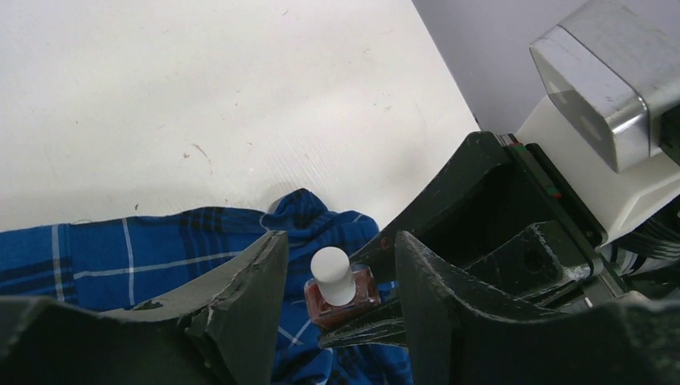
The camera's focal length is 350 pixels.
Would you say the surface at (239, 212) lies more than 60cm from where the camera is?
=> no
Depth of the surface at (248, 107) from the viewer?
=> approximately 41cm
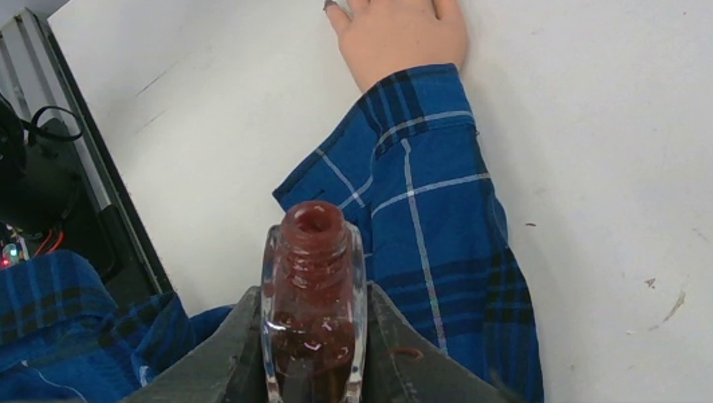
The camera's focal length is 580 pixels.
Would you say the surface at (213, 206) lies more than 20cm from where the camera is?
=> yes
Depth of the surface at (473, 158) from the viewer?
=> approximately 32cm
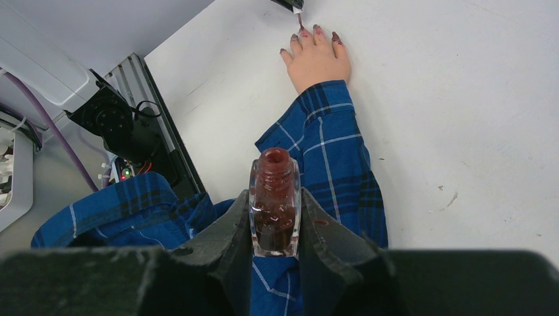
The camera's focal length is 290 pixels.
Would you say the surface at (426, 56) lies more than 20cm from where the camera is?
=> yes
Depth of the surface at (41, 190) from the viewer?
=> approximately 57cm
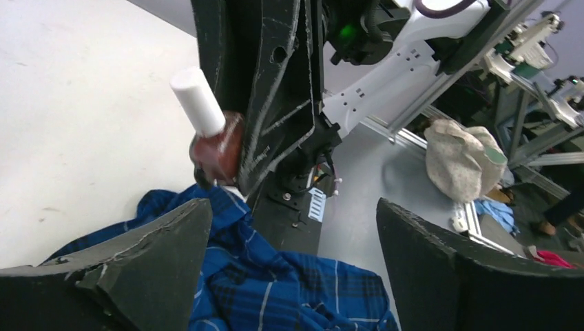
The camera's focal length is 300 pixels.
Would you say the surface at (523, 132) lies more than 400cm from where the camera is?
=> no
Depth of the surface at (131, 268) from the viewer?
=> approximately 8cm
